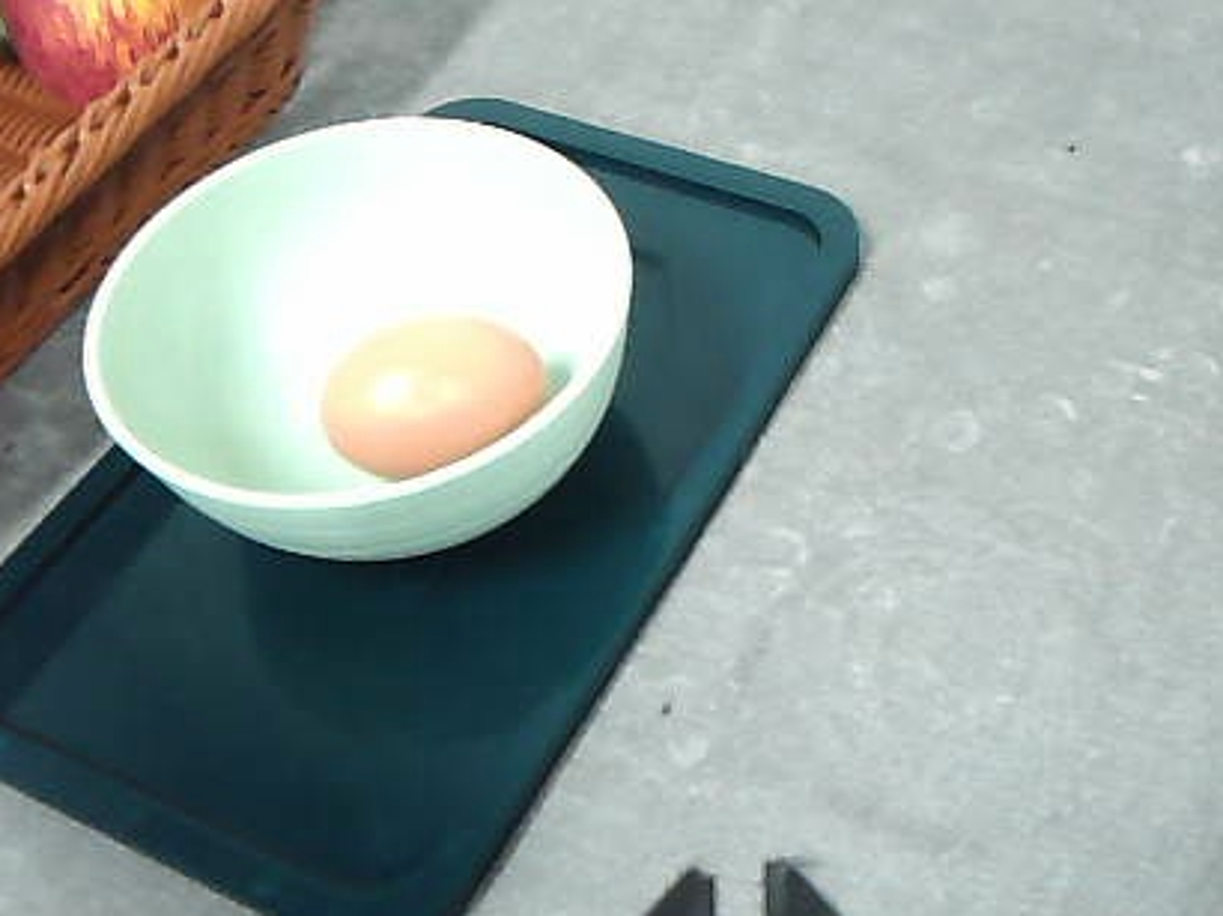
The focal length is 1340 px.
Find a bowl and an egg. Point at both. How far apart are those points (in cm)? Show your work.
Bowl: pixel (335, 234), depth ≈ 37.2 cm
Egg: pixel (428, 389), depth ≈ 34.6 cm
Offset in the image plane ≈ 5.6 cm
Depth offset = 37.2 - 34.6 = 2.6 cm
Total distance = sqrt(offset in the image plane^2 + depth offset^2) = sqrt(5.6^2 + 2.6^2) = 6.2 cm
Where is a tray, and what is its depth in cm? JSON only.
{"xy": [329, 738], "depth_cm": 33.3}
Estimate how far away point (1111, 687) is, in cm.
33.4
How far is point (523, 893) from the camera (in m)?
0.31
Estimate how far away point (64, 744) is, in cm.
33.6
